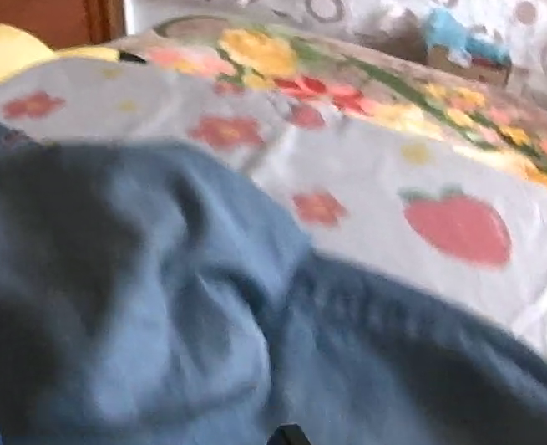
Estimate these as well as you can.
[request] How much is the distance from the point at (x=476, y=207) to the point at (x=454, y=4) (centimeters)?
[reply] 173.8 cm
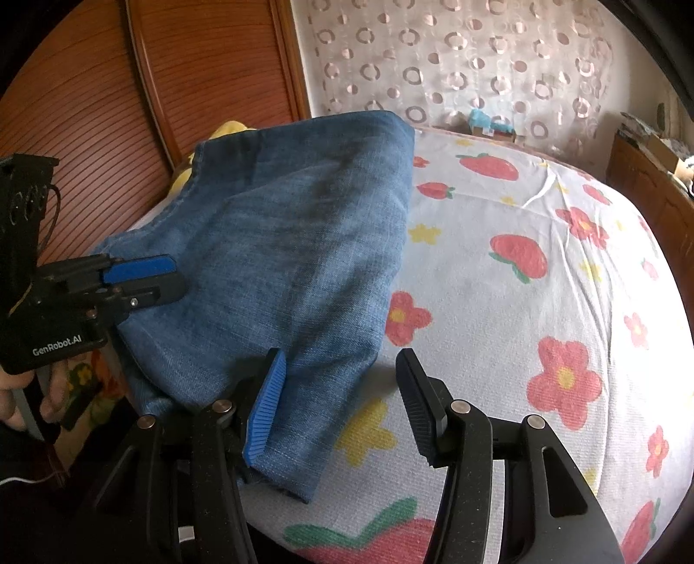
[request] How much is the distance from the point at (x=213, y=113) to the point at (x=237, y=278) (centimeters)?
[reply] 93.0 cm
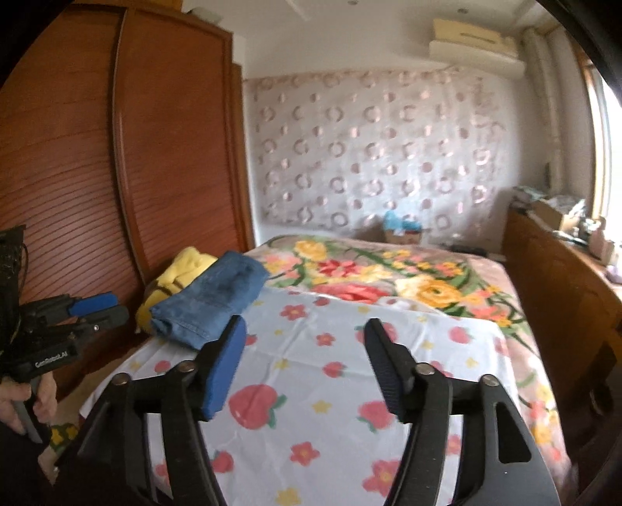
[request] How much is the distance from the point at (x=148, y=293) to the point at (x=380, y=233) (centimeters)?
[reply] 187.4 cm
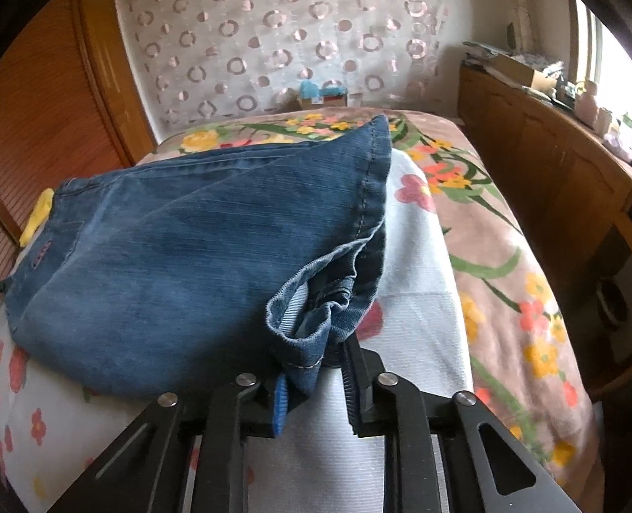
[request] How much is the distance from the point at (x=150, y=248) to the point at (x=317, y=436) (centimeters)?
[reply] 13.5 cm
